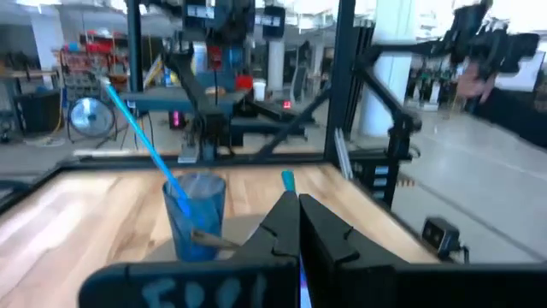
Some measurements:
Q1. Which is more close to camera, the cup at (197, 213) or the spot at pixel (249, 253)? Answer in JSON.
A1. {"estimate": "spot at pixel (249, 253)"}

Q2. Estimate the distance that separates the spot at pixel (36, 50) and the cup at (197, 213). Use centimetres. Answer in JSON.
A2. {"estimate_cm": 421}

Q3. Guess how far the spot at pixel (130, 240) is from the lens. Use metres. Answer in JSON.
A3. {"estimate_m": 0.38}

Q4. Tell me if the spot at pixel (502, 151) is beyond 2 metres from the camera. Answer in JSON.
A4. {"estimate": true}

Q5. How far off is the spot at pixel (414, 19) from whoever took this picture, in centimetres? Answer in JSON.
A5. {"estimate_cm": 278}

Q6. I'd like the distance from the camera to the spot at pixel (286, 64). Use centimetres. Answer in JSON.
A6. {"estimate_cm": 287}

